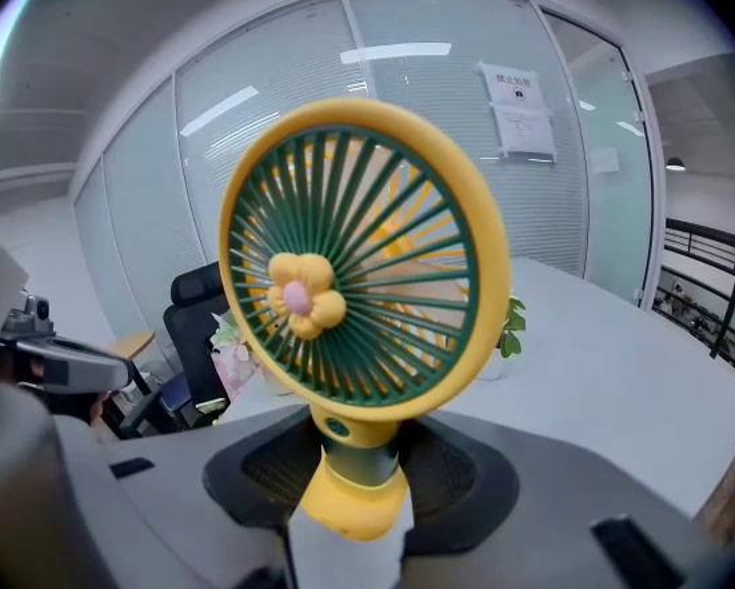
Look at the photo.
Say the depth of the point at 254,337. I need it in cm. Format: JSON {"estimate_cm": 7.4}
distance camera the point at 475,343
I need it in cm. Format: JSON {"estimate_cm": 4.4}
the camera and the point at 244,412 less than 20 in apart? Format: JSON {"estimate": true}
